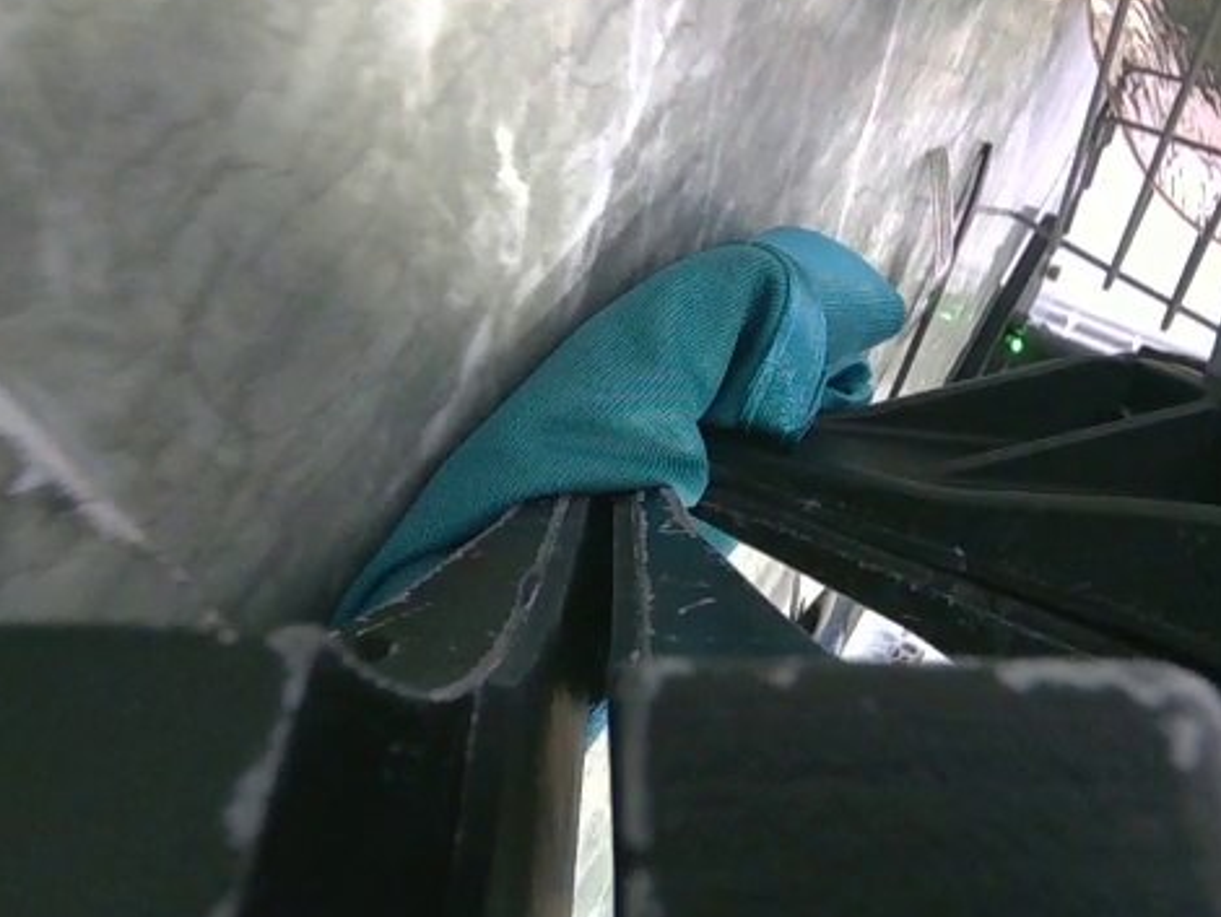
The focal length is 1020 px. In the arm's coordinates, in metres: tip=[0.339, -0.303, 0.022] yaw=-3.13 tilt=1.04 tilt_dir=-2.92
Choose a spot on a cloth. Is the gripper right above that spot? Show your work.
Cloth: at (749, 336)
Going straight down, the gripper lands at: (610, 462)
Offset right in the picture ≈ 0.015 m
Offset up in the picture ≈ 0.019 m
Picture right, in the arm's axes = (cos(yaw), sin(yaw)) = (cos(-3.13), sin(-3.13)) = (-1.000, -0.012)
Picture up, in the arm's axes = (-sin(yaw), cos(yaw)) = (0.012, -1.000)
Move = offset right · picture right + offset up · picture up = 0.015 · (-1.000, -0.012) + 0.019 · (0.012, -1.000) = (-0.015, -0.019) m
Goal = tip + move = (0.339, -0.303) + (-0.015, -0.019) = (0.324, -0.322) m
Distance to move = √((-0.015)² + (-0.019)²) = 0.024 m
Lined up (within 0.02 m)? 0.024 ≥ 0.02, so no
